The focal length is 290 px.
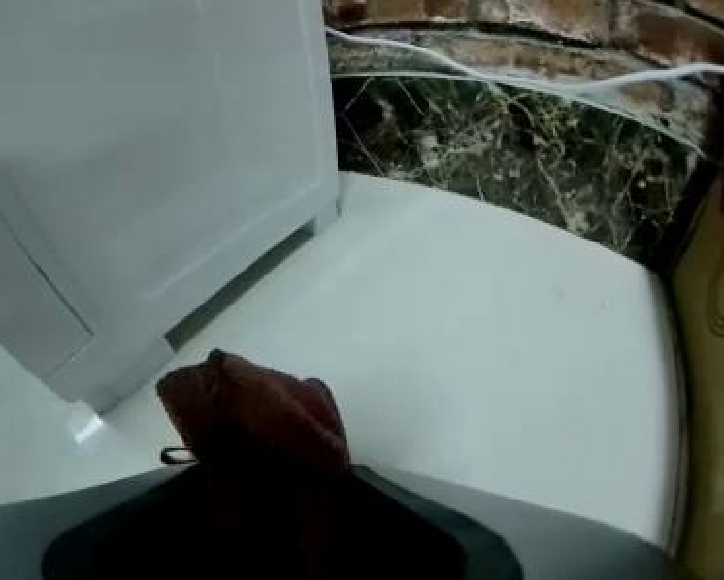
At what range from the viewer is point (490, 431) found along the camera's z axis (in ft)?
0.460

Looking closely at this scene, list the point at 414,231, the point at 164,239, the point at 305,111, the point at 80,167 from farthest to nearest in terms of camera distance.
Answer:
the point at 414,231, the point at 305,111, the point at 164,239, the point at 80,167

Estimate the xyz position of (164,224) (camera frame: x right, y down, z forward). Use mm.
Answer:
(-107, -40, 136)

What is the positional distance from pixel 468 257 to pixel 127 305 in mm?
253

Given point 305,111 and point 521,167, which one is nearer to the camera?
point 305,111

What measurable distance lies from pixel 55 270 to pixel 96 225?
30 millimetres

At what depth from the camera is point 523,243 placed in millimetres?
268

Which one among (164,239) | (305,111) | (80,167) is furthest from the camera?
(305,111)

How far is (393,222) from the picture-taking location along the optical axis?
0.292 metres

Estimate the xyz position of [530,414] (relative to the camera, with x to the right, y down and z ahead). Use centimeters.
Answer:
(9.4, 6.3, 14.7)

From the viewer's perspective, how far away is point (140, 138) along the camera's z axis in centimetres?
11.0

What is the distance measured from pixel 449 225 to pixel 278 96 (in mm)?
187

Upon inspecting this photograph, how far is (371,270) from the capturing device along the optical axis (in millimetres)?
237

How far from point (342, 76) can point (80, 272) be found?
0.345 meters

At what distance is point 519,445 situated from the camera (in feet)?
0.440

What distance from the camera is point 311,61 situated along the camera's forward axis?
18.8 centimetres

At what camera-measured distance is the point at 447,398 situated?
6.06 inches

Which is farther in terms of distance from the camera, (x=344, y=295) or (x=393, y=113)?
(x=393, y=113)

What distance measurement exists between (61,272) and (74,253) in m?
0.012

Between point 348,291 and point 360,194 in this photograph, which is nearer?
point 348,291

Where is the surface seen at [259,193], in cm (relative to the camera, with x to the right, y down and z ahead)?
(-6.9, -7.0, 19.3)

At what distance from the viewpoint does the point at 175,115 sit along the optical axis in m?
0.121

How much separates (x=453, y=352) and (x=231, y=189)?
171 mm
